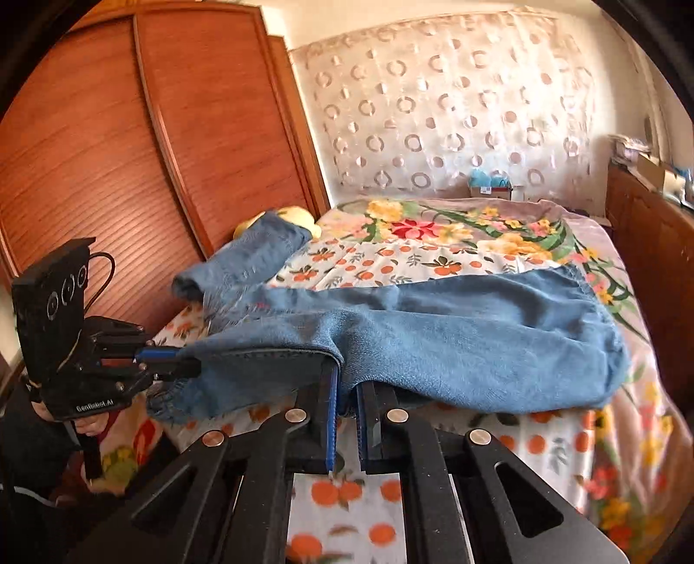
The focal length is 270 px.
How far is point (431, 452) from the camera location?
0.058m

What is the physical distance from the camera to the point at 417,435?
0.211ft

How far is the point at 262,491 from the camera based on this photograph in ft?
0.161

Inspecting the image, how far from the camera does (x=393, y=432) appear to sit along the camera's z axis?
0.229ft

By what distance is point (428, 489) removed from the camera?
47 millimetres
